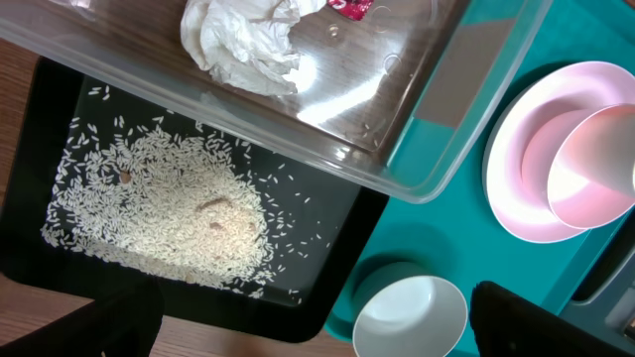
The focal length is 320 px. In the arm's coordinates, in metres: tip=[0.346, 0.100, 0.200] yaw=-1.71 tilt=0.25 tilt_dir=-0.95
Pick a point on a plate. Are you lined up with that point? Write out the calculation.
Plate: at (589, 84)
Spot straight below the gripper: (276, 153)
Offset right in the picture: about 0.299 m
Offset up in the picture: about 0.063 m
Picture right, in the arm's axes = (cos(yaw), sin(yaw)) = (cos(-1.71), sin(-1.71)) = (-0.139, -0.990)
Picture up, in the arm's axes = (-sin(yaw), cos(yaw)) = (0.990, -0.139)
Move = offset right * picture right + offset up * picture up = 0.299 * (-0.139, -0.990) + 0.063 * (0.990, -0.139) = (0.021, -0.305) m
Goal = tip + move = (0.346, 0.100) + (0.021, -0.305) = (0.367, -0.205) m
Distance to move = sqrt(0.021^2 + (-0.305)^2) = 0.306 m
Lined up (within 0.02 m)? 0.306 >= 0.02, so no
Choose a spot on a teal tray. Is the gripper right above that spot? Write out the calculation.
Teal tray: at (446, 234)
Spot straight below the gripper: (276, 153)
Offset right in the picture: about 0.180 m
Offset up in the picture: about -0.093 m
Picture right, in the arm's axes = (cos(yaw), sin(yaw)) = (cos(-1.71), sin(-1.71)) = (-0.139, -0.990)
Picture up, in the arm's axes = (-sin(yaw), cos(yaw)) = (0.990, -0.139)
Move = offset right * picture right + offset up * picture up = 0.180 * (-0.139, -0.990) + (-0.093) * (0.990, -0.139) = (-0.117, -0.165) m
Goal = tip + move = (0.346, 0.100) + (-0.117, -0.165) = (0.229, -0.065) m
Distance to move = sqrt((-0.117)^2 + (-0.165)^2) = 0.202 m
Lined up (within 0.02 m)? 0.202 >= 0.02, so no
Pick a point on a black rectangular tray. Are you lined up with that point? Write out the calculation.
Black rectangular tray: at (45, 267)
Spot straight below the gripper: (276, 153)
Offset right in the picture: about -0.201 m
Offset up in the picture: about -0.094 m
Picture right, in the arm's axes = (cos(yaw), sin(yaw)) = (cos(-1.71), sin(-1.71)) = (-0.139, -0.990)
Picture up, in the arm's axes = (-sin(yaw), cos(yaw)) = (0.990, -0.139)
Move = offset right * picture right + offset up * picture up = -0.201 * (-0.139, -0.990) + (-0.094) * (0.990, -0.139) = (-0.065, 0.212) m
Goal = tip + move = (0.346, 0.100) + (-0.065, 0.212) = (0.281, 0.312) m
Distance to move = sqrt((-0.065)^2 + 0.212^2) = 0.222 m
Lined up (within 0.02 m)? 0.222 >= 0.02, so no
